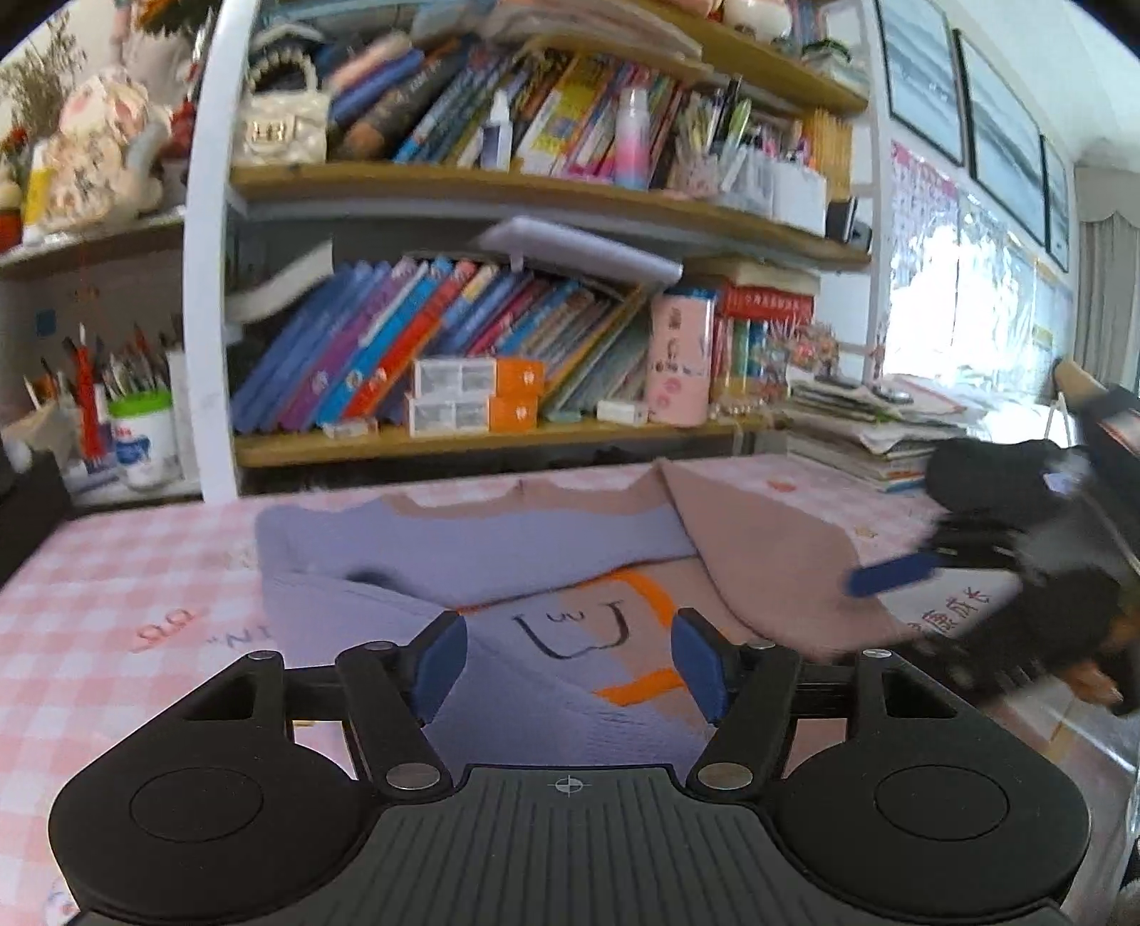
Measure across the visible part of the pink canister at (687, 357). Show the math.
Real size ≈ 7.7 cm
Endpoints: (648, 354), (709, 359)
Size in pixels = √((709 − 648)² + (359 − 354)²) = 61 px
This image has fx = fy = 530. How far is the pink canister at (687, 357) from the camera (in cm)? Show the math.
Depth = focal length × real size / size in pixels = 530 × 7.7 / 61 = 66.9 cm
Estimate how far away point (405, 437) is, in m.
0.540
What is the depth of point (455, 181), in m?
0.472
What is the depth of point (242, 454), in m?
0.463
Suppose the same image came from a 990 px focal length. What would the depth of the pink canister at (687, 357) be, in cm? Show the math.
Depth = focal length × real size / size in pixels = 990 × 7.7 / 61 = 125.0 cm
